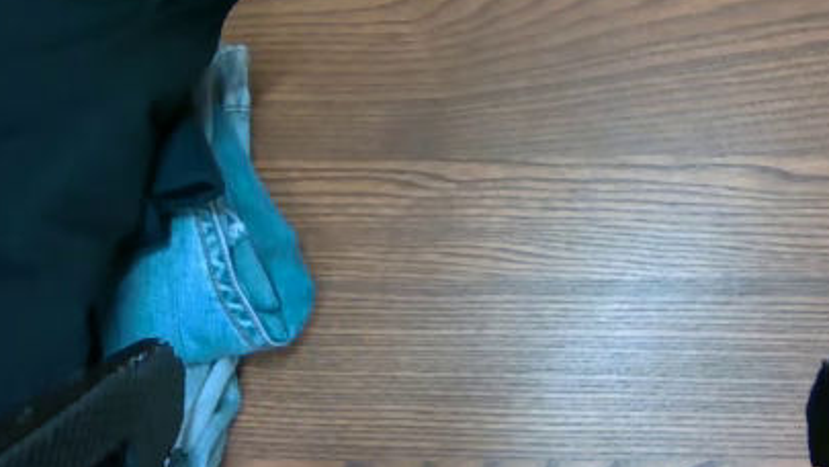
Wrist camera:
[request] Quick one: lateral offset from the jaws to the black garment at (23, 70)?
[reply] left: 192 millimetres
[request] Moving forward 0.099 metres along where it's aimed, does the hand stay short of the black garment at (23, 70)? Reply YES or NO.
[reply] YES
